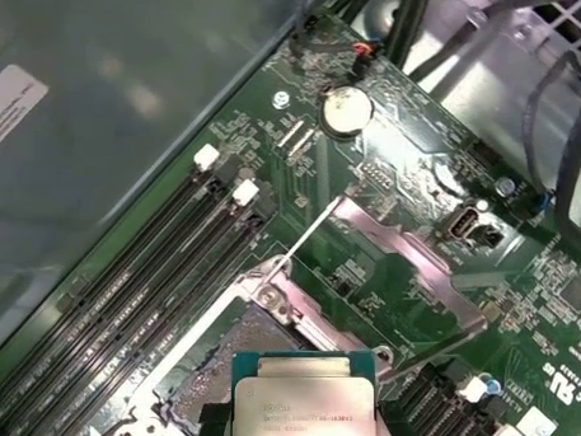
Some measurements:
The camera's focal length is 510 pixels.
Tell me how far into the scene the cpu cover at column 420, row 259 sits, measured from the camera. (in cm)
21.0 centimetres
How far does the spot at column 495, row 182 lie from the point of view of this shot? (in cm)
21.5 centimetres
At what distance from the camera does the spot at column 404, row 69 appear? (in cm)
23.3 centimetres
Checking: how far is the spot at column 318, row 196 from my camera right now? (in cm)
21.1 centimetres
How far back from the lens is the spot at column 487, row 158? (in cm)
21.2 centimetres
Looking at this photo, what's the depth of the spot at column 254, row 75? (in cm)
21.5 centimetres
Can you tell how far the spot at column 197, row 369 is from the camera? (in cm)
20.1 centimetres
